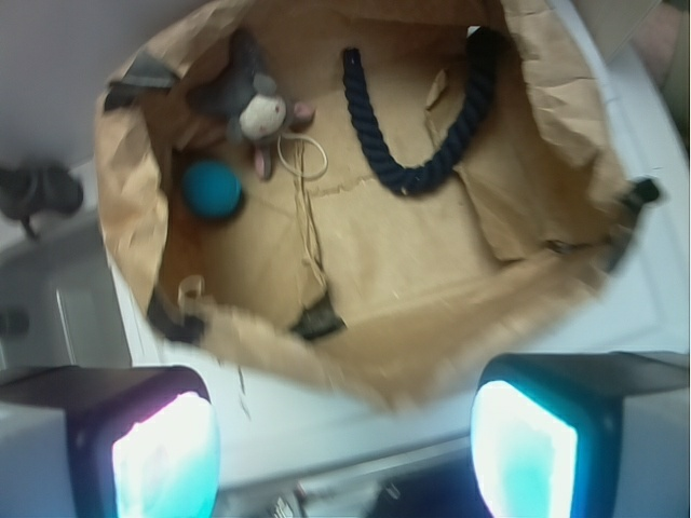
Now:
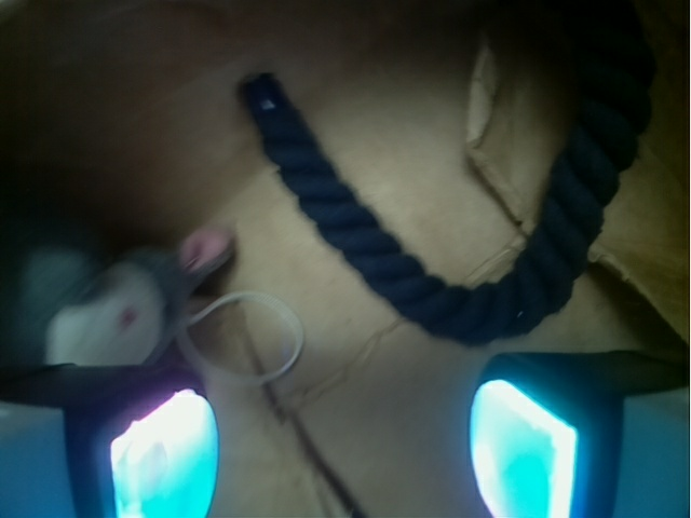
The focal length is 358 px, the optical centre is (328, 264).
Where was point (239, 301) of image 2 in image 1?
[306, 141]
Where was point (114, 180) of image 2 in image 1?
[280, 66]
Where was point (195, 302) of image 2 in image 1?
[289, 130]
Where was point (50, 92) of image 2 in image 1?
[282, 23]
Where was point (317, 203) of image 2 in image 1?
[356, 106]
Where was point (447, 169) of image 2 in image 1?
[416, 119]
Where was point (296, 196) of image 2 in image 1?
[347, 103]
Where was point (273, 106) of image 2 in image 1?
[353, 62]
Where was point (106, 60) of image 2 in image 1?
[304, 20]
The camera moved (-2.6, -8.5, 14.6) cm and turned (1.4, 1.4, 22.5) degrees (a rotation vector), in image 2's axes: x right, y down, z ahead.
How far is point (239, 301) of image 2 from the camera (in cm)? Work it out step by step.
In image 1: (306, 141)
Lens distortion: small
Corrected for the turn = (306, 141) rotated by (-1.4, -1.4, -22.5) degrees = (254, 169)
Parallax in y = 169 - 301 = -132 px
Pixels from centre = 169 - 264 = -95 px
Depth = (focal length · move down - pixels from centre · move ahead) / parallax = (358 · (-8.5) - (-95) · 14.6) / (-132) = (-3043 - (-1387)) / (-132) = -1656 / (-132) = 12.5 cm
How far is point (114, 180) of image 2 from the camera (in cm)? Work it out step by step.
In image 1: (280, 66)
Lens distortion: small
Corrected for the turn = (280, 66) rotated by (-1.4, -1.4, -22.5) degrees = (202, 111)
Parallax in x = 202 - 114 = 88 px
Pixels from centre = 202 - 328 = -126 px
Depth = (focal length · move right - pixels from centre · move ahead) / parallax = (358 · (-2.6) - (-126) · 14.6) / 88 = (-930.8 - (-1839.6)) / 88 = 908.8 / 88 = 10.3 cm
